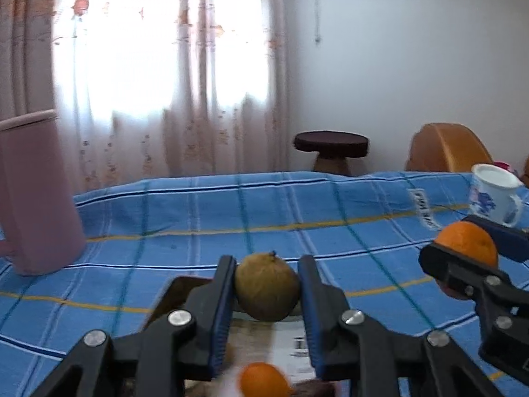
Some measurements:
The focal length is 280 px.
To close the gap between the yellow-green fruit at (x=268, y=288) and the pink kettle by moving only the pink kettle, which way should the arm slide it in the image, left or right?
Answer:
right
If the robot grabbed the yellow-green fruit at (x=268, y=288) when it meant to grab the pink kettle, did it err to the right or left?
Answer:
right
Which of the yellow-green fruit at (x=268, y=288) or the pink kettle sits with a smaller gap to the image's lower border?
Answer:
the yellow-green fruit
